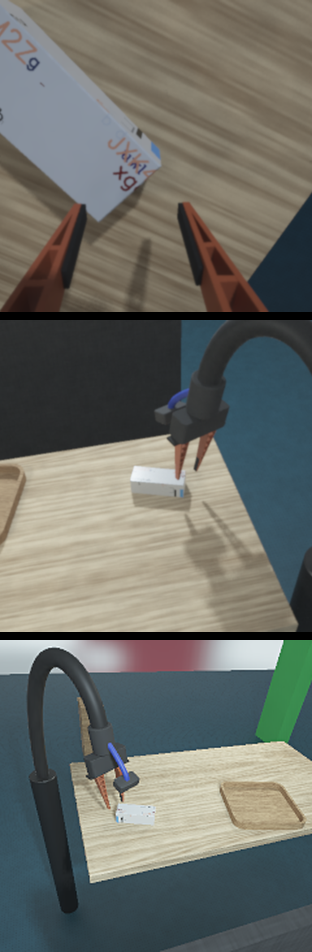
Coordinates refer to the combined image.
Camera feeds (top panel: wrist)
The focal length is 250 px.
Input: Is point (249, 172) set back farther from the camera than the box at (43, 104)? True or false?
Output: true
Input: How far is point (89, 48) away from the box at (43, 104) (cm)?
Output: 5 cm
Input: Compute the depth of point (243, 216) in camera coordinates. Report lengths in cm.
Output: 17 cm
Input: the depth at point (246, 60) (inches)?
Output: 6 in
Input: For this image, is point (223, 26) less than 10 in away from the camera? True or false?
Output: true
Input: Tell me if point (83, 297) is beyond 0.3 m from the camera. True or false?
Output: false
